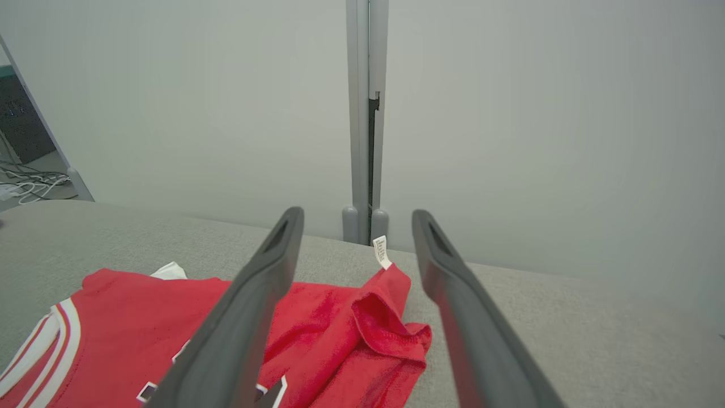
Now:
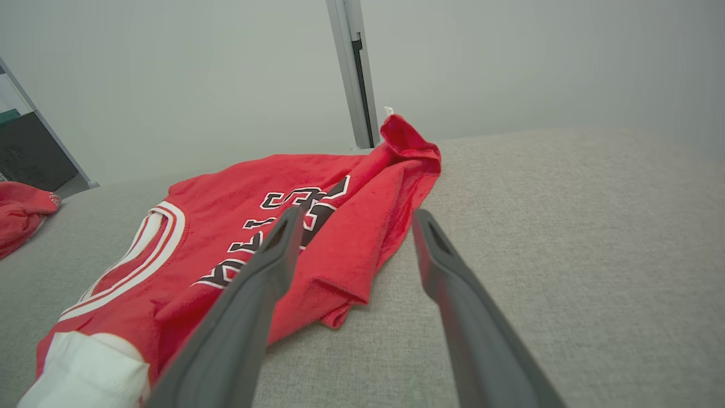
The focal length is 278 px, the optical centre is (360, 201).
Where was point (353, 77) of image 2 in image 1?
[362, 137]
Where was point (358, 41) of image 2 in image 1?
[375, 100]
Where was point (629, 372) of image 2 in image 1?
out of view
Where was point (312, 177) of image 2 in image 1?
hidden
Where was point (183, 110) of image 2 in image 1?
[172, 124]
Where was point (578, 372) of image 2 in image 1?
out of view
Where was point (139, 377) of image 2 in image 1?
out of view
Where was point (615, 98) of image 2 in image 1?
[654, 229]
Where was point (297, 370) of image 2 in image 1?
out of view
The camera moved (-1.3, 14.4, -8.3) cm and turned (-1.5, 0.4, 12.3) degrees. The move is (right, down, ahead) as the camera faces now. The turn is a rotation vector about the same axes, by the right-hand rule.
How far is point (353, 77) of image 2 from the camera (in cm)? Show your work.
Match in image 1: (362, 137)
Lens distortion: small
With the camera's turn undone = (362, 137) rotated by (1.5, -0.4, -12.3) degrees = (346, 131)
Parallax in y = 131 - 77 = 54 px
Pixels from centre = 131 - 201 = -70 px
Depth = (focal length · move down - pixels from centre · move ahead) / parallax = (278 · 14.4 - (-70) · (-8.3)) / 54 = (4003.2 - 581) / 54 = 3422.2 / 54 = 63.4 cm
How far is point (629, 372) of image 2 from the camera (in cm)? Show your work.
Match in image 1: out of view, so can't triangulate
Depth by eye ≈ 13.3 cm
